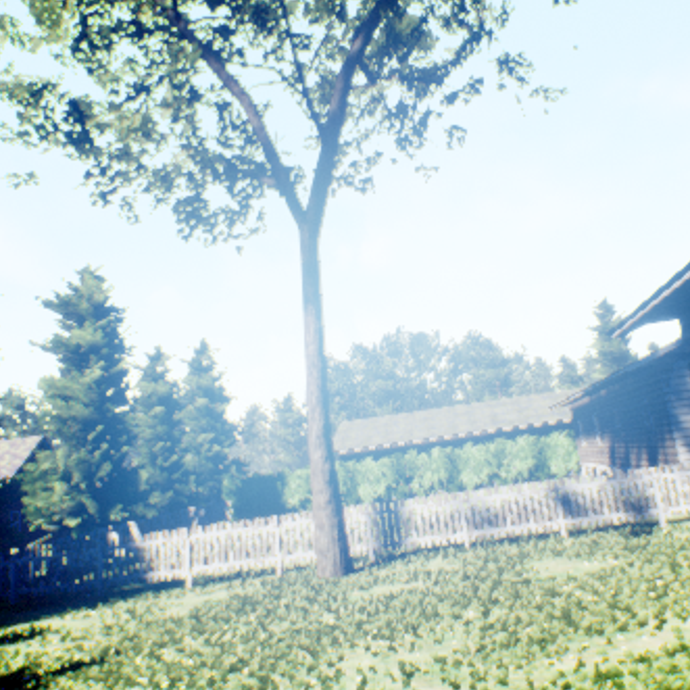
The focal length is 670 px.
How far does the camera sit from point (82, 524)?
3264 centimetres

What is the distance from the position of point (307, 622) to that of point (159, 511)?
1257 inches

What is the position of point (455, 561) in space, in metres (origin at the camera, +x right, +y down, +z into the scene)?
(2.62, 4.96, 15.62)

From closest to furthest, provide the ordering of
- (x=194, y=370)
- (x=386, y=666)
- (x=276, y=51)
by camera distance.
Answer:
(x=386, y=666)
(x=276, y=51)
(x=194, y=370)

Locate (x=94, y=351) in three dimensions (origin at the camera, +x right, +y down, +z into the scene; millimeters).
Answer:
(-11944, 165, 33643)

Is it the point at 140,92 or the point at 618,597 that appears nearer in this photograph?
the point at 618,597

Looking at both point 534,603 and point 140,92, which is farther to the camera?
point 140,92

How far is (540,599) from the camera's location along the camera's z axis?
10.4 m

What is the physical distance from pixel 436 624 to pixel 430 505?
7.55 meters

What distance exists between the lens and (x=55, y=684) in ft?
32.8

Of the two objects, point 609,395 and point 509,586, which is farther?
point 609,395

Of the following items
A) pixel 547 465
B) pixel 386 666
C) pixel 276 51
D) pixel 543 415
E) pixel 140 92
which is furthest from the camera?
pixel 543 415

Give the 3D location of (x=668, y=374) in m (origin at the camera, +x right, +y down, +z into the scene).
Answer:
(10.31, 0.89, 20.46)

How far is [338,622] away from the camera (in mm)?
10908

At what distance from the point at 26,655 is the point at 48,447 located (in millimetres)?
44851

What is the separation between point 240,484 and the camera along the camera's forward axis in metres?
46.1

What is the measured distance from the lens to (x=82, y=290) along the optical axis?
3398 cm

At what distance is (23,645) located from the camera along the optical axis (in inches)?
531

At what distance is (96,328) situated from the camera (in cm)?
3443

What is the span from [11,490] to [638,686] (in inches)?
909

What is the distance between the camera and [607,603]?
31.5 ft

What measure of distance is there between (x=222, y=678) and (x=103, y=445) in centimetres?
2515

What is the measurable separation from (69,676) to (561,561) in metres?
8.99
